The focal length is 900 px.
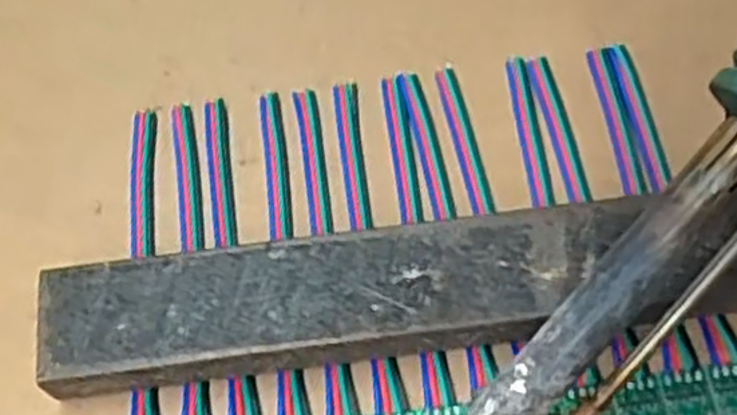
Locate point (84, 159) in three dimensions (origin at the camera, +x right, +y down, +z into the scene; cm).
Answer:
(-8.0, -1.3, 25.3)

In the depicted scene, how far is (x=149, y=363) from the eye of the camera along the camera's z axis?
20.9cm

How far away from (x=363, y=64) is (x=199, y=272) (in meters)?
0.084

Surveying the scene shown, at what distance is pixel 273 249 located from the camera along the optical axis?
22.1 centimetres

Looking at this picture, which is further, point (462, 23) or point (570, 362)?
point (462, 23)

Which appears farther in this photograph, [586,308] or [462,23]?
[462,23]

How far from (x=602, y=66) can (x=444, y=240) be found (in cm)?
7.9

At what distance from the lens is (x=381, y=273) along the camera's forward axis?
0.715ft

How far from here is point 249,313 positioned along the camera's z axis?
21.4cm

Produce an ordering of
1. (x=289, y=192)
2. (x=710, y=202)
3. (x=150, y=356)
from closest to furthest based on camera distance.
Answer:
(x=710, y=202), (x=150, y=356), (x=289, y=192)

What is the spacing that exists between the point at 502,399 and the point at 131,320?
0.293 feet

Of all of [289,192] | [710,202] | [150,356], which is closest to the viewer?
[710,202]

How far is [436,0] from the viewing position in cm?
27.8

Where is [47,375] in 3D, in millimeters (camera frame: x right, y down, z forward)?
(-75, 39, 209)

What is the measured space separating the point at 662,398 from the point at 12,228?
0.573 ft

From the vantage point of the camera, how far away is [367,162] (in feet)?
0.830

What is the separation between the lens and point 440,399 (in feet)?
0.724

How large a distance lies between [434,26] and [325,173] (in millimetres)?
59

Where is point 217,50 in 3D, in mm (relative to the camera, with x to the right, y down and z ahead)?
(-44, -46, 267)

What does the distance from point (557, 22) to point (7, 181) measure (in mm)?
165

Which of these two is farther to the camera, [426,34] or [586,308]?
[426,34]

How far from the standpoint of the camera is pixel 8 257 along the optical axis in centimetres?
23.8

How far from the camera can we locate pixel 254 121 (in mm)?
256
